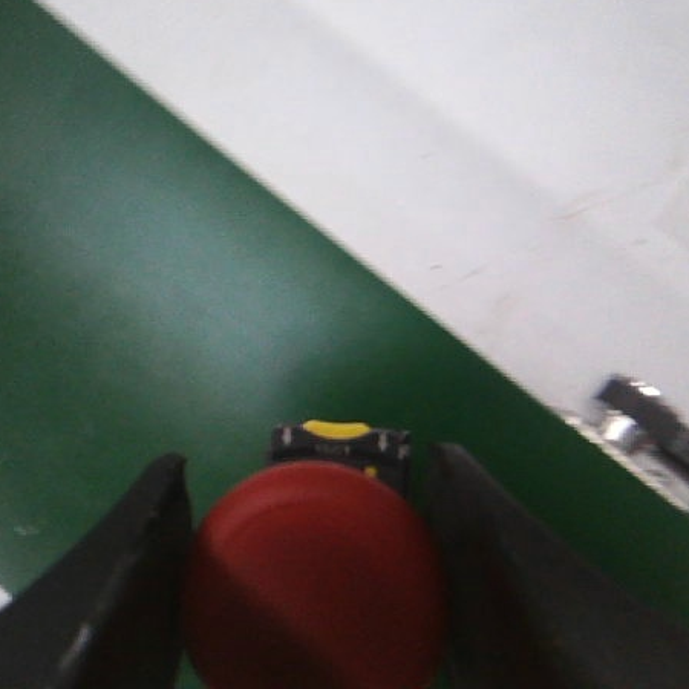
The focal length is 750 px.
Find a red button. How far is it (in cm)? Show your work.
Position in the image: (316, 581)
Endpoints: (187, 575), (441, 575)
Size in the image = 441 − 187 = 254 px
Physical size ≈ 3.3 cm
Distance = focal length × physical size / size in the image = 750 × 3.3 / 254 = 9.7 cm
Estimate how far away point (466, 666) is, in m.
0.094
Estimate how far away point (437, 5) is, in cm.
31.0
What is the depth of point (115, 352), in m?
0.238
